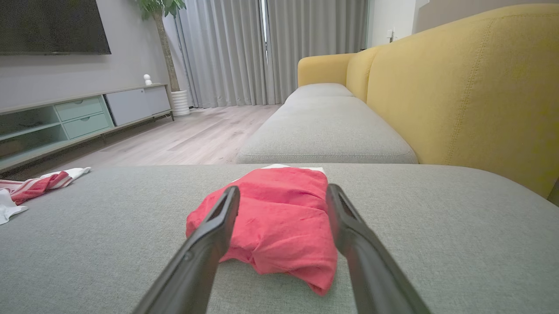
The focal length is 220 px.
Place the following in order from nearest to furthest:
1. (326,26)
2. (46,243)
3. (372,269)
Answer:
1. (372,269)
2. (46,243)
3. (326,26)

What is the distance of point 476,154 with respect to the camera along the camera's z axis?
50.4 cm

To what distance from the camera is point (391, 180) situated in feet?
1.224

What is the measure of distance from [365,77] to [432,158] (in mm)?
1155

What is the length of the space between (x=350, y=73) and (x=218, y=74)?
245.2 centimetres

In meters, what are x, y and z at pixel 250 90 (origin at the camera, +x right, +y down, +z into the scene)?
(-0.500, -1.453, 3.717)

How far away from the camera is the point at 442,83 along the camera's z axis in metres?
0.538

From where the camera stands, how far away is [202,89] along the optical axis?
3.833 meters

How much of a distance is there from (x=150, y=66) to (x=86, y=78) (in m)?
0.982

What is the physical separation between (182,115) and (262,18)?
1.922 metres

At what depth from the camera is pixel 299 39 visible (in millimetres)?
3275

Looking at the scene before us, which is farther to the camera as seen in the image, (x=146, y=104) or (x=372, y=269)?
(x=146, y=104)

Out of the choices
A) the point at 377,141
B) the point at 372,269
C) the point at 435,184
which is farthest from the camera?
the point at 377,141

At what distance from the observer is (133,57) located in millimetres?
2702

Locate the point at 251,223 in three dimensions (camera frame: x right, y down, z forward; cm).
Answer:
(-2.7, 4.7, 20.4)

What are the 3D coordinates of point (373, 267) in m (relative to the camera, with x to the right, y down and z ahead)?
(0.028, 0.028, 0.064)

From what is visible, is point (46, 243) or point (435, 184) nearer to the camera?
point (46, 243)

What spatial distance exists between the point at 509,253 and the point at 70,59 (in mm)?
3137

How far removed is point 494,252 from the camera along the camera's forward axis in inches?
8.77

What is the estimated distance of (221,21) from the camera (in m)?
3.335

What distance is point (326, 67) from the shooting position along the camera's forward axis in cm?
257.5

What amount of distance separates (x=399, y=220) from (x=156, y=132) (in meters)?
2.726
